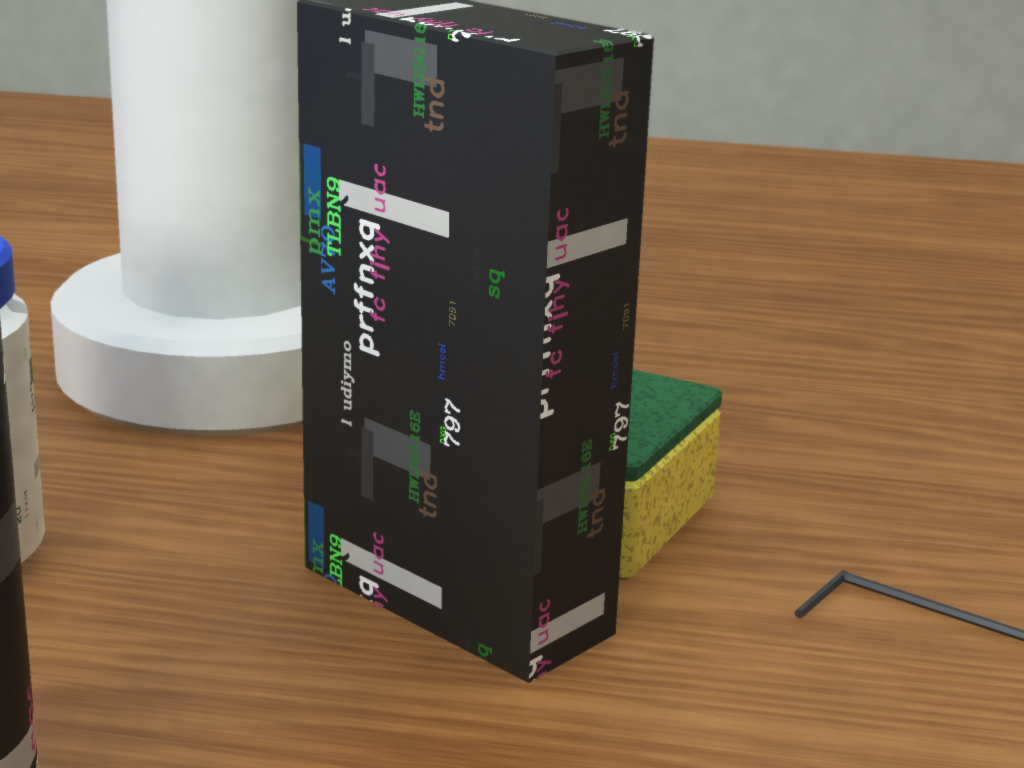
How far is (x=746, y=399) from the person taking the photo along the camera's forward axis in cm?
63.2

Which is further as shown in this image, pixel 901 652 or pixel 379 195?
pixel 901 652

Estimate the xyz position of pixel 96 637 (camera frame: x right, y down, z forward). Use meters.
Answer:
(-0.112, 0.069, 0.459)

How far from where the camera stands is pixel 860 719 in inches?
17.07

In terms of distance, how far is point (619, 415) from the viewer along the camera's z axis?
0.440 meters

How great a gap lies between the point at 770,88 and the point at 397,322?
3112 mm

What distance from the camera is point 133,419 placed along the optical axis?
58.3 centimetres

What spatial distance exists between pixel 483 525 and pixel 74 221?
441 mm

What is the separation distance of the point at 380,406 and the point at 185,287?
15.9 centimetres

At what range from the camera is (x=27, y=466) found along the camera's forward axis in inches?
18.90

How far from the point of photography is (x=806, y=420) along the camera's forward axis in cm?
61.5

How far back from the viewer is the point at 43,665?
44.5 centimetres

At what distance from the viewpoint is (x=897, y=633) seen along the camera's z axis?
47.5cm

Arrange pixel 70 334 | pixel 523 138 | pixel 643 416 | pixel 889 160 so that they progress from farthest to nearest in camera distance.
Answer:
pixel 889 160, pixel 70 334, pixel 643 416, pixel 523 138

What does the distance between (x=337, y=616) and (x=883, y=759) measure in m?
0.153

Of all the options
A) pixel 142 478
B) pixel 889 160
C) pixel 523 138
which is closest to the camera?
pixel 523 138

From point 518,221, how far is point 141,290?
0.236m

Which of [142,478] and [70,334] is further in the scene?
[70,334]

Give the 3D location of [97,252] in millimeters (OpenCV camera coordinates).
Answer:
(-188, -60, 770)

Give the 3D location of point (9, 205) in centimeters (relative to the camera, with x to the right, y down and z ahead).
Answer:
(-24.8, -8.8, 83.5)

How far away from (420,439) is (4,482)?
129 mm

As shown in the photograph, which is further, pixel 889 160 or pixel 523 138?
pixel 889 160

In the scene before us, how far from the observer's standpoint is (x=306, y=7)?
435mm
